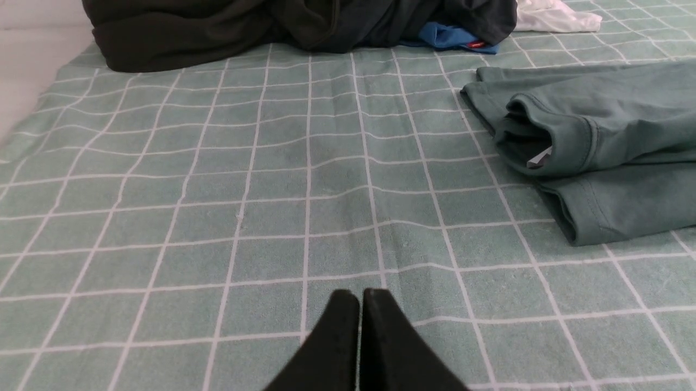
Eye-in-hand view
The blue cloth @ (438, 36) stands 2.5 cm high.
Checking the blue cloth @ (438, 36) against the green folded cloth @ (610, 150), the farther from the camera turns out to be the blue cloth.
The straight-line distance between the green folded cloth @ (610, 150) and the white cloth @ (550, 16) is 34.6 cm.
